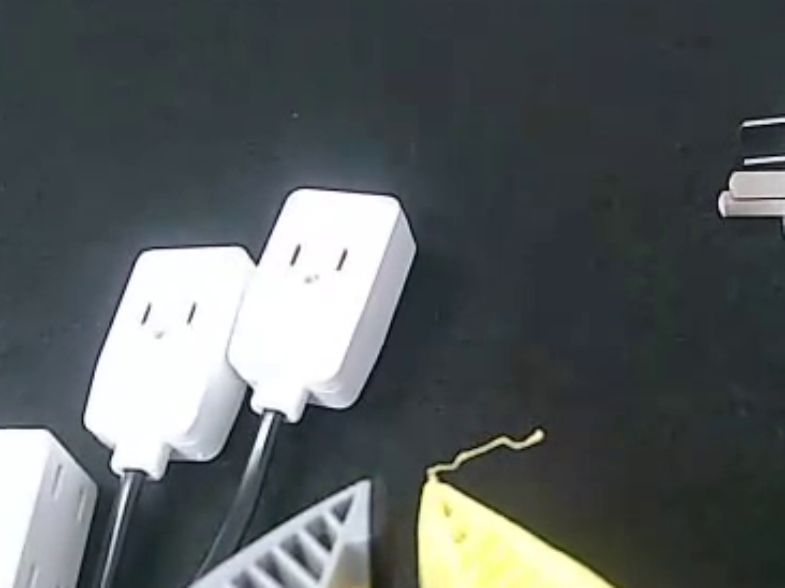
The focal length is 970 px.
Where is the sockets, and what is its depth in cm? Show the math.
Pixel: (327, 290)
Opposite edges: (256, 279), (389, 327)
Apparent size = sqrt((389 - 256)^2 + (327 - 279)^2) = 141 px
Real size ≈ 3.5 cm
Depth = focal length * real size / apparent size = 970 * 3.5 / 141 = 24.1 cm
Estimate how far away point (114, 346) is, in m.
0.236
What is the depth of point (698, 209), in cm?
25.3
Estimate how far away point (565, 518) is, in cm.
21.1
